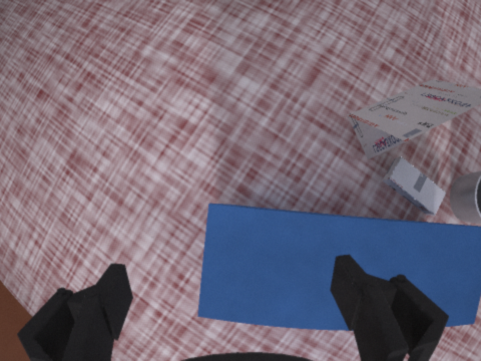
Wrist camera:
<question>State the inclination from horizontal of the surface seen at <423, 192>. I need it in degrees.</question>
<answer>Approx. 0°</answer>
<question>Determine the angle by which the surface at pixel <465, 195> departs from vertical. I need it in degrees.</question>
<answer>Approx. 1°</answer>
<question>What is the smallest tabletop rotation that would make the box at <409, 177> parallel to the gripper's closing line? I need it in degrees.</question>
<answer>Approx. 36°</answer>
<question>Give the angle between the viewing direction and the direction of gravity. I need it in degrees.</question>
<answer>Approx. 7°</answer>
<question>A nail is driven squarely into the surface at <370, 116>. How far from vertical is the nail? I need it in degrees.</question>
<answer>Approx. 61°</answer>
